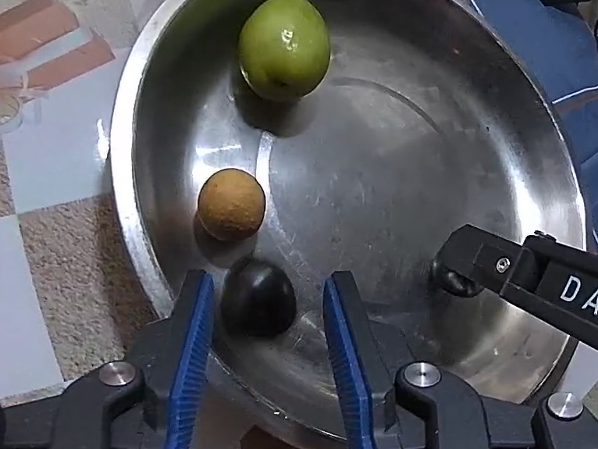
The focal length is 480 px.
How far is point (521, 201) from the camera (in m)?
0.231
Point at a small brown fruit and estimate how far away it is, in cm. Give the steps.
Position in the image: (231, 197)
Edges: (231, 168), (231, 240)
Apparent size = 240 − 168 = 72 px
Actual size ≈ 2.5 cm
Distance = focal length × actual size / apparent size = 480 × 2.5 / 72 = 16.7 cm
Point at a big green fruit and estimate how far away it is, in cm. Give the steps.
Position in the image: (283, 42)
Edges: (238, 48), (329, 48)
Apparent size = 329 − 238 = 91 px
Actual size ≈ 3.8 cm
Distance = focal length × actual size / apparent size = 480 × 3.8 / 91 = 20.0 cm
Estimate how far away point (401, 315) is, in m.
0.188
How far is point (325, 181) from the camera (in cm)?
20.3
